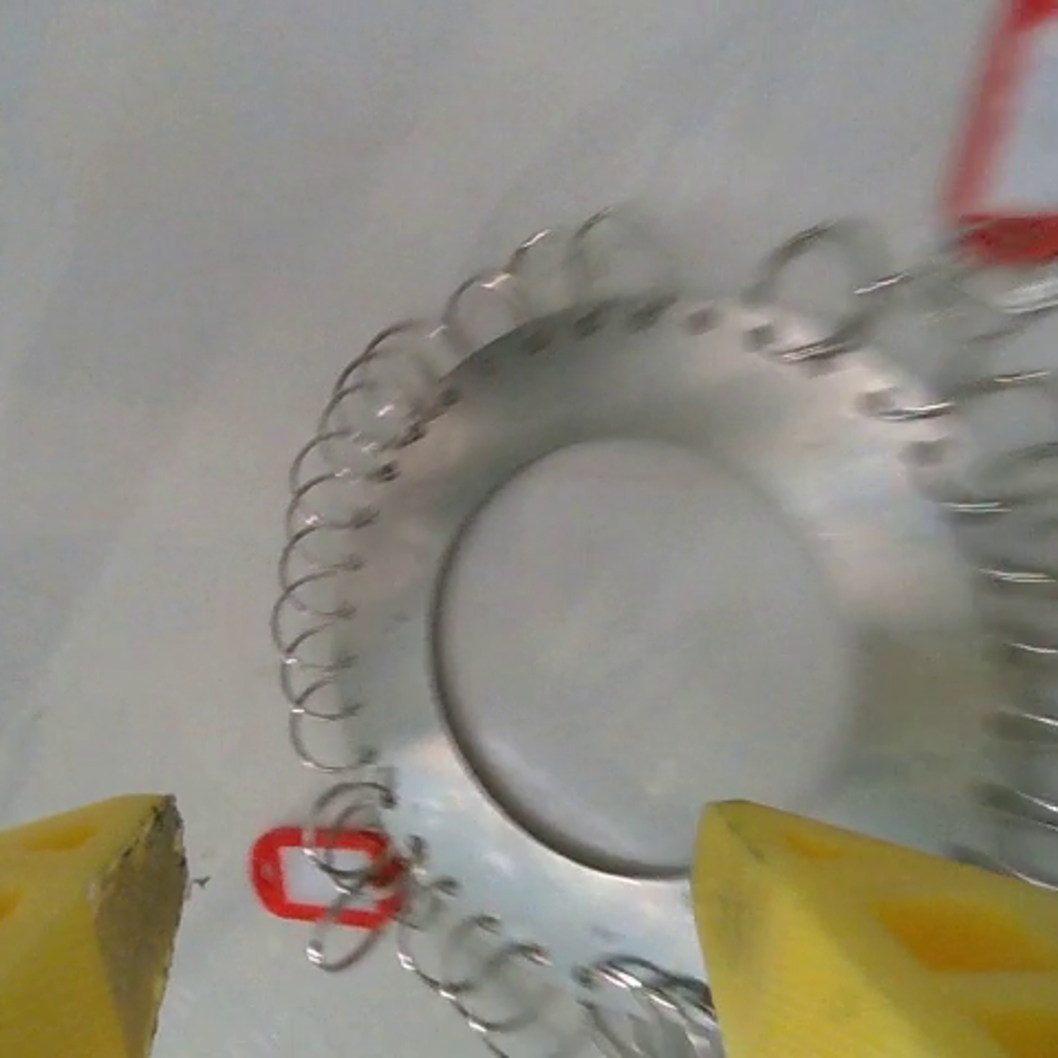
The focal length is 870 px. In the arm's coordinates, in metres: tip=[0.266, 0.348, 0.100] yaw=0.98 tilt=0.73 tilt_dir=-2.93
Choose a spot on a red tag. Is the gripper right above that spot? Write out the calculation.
Red tag: at (1039, 186)
Spot straight below the gripper: (683, 710)
Gap right in the image ≈ 0.056 m
Gap up in the image ≈ 0.088 m
Image right, in the arm's axes = (cos(yaw), sin(yaw)) = (cos(0.98), sin(0.98)) = (0.557, 0.830)
Image up, in the arm's axes = (-sin(yaw), cos(yaw)) = (-0.830, 0.557)
Move = gap right × image right + gap up × image up = 0.056 × (0.557, 0.830) + 0.088 × (-0.830, 0.557) = (-0.042, 0.095) m
Target = tip + move = (0.266, 0.348) + (-0.042, 0.095) = (0.224, 0.443) m
Length of the move = √((-0.042)² + 0.095²) = 0.104 m
Lined up (within 0.02 m)? 0.104 ≥ 0.02, so no
